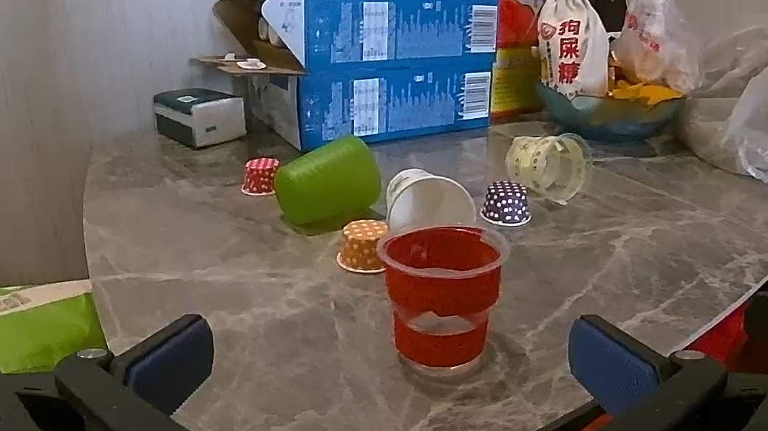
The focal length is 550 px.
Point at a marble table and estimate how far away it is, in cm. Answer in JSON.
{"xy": [649, 261], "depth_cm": 43.3}
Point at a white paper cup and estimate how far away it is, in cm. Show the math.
Pixel: (431, 198)
Endpoints: (387, 204), (470, 194)
Apparent size = sqrt((470 - 387)**2 + (204 - 194)**2) = 84 px
Real size ~ 6.5 cm
Depth = focal length * real size / apparent size = 550 * 6.5 / 84 = 42.6 cm
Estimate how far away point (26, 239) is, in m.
0.75
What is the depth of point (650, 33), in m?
0.69
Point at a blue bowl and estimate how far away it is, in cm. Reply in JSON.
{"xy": [612, 113], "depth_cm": 70.5}
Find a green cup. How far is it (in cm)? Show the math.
Pixel: (327, 179)
Endpoints: (278, 205), (379, 169)
Apparent size = sqrt((379 - 278)**2 + (205 - 169)**2) = 107 px
Real size ~ 9.6 cm
Depth = focal length * real size / apparent size = 550 * 9.6 / 107 = 49.3 cm
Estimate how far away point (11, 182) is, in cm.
71.5
